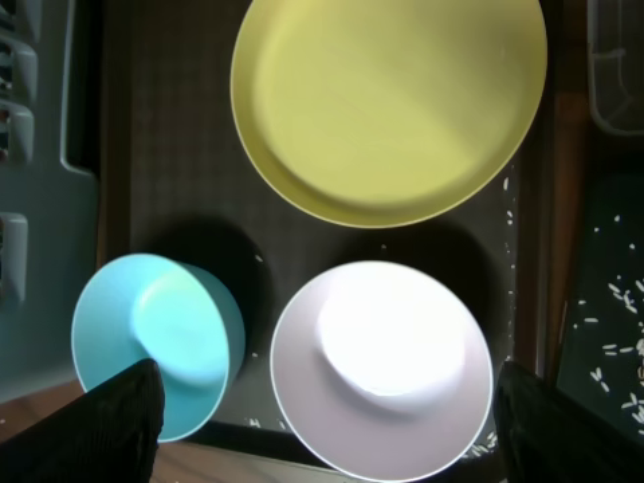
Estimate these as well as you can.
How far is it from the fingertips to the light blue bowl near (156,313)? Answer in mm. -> Approximately 258 mm
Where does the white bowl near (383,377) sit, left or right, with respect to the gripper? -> Right
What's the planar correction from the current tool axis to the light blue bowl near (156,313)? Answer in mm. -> Left: 125 mm, down: 111 mm
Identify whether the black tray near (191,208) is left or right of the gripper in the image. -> Left
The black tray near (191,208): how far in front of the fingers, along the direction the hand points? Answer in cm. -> Approximately 22.1 cm
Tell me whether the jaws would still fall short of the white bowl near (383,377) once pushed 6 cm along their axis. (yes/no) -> Yes
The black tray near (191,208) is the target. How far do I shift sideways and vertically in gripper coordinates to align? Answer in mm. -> Left: 97 mm, down: 38 mm
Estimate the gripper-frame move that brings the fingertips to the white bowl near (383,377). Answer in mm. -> Right: 36 mm, down: 121 mm, forward: 140 mm
